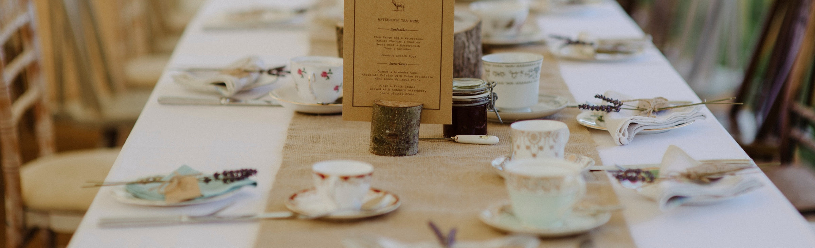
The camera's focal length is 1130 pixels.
- Report the point-to-point distance between the cream cloth napkin located at x=693, y=189 and the folded linen napkin located at x=185, y=170. Answer in metres.
- 0.65 meters
- Give me the depth of the saucer located at x=568, y=228. Answer in metres.
- 1.27 meters
- How far is point x=381, y=154 to the dried lavender bunch located at x=206, y=179 in metres?
- 0.28 meters
- For my depth test, please say which of the folded linen napkin located at x=185, y=170 and the lavender sprig located at x=619, y=105 is the farther object.
- the lavender sprig
